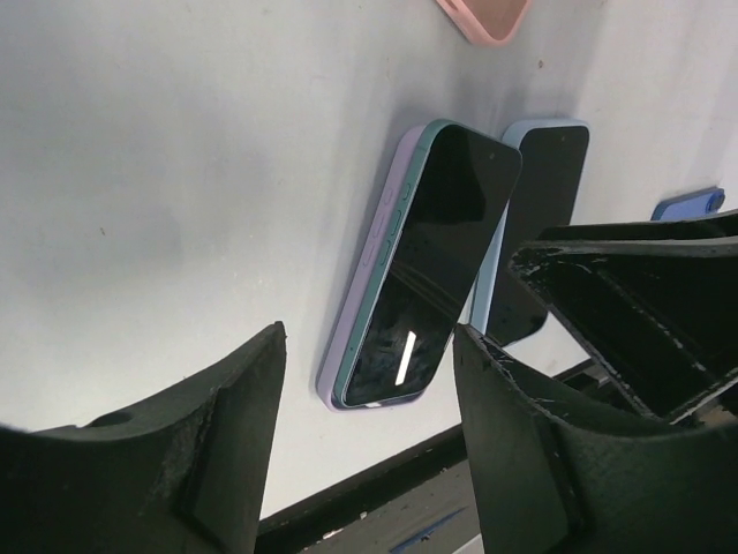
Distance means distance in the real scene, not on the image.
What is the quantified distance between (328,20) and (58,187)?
109 mm

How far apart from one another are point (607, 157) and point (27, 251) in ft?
1.111

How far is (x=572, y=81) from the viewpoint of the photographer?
0.866 ft

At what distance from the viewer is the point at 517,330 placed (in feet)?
1.028

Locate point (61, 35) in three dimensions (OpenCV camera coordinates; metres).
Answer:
(-0.086, -0.068, 0.123)

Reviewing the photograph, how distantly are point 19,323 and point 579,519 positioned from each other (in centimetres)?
16.5

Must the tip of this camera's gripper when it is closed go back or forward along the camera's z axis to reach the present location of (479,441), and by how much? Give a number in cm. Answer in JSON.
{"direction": "back", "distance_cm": 3.7}

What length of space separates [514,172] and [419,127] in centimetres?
5.9

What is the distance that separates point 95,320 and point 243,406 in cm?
8.8

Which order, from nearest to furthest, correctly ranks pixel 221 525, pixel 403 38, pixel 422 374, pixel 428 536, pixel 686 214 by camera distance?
pixel 221 525
pixel 403 38
pixel 422 374
pixel 428 536
pixel 686 214

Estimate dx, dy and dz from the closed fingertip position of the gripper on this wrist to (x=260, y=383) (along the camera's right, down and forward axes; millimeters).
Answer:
(-27, 9, -33)

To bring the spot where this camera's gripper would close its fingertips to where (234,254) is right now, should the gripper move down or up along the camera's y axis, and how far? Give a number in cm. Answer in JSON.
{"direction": "up", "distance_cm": 2.8}

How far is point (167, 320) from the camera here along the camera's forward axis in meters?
0.173

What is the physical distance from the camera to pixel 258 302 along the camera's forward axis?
0.638ft

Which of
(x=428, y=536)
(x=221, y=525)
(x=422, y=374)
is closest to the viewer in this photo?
(x=221, y=525)

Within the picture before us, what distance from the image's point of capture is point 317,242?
7.90 inches

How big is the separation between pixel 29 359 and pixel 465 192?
0.184 meters

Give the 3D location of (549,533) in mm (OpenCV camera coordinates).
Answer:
(29, 41, 73)

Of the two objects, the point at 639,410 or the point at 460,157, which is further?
the point at 460,157

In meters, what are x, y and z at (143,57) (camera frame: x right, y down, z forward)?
(-0.070, -0.068, 0.136)

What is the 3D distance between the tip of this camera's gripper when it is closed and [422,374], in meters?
0.120

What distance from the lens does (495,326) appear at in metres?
0.294

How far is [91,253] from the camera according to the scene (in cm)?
14.8

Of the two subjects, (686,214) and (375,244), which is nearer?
(375,244)

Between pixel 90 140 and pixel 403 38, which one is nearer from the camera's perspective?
pixel 90 140

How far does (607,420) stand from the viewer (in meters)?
0.069

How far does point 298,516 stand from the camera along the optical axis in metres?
0.275
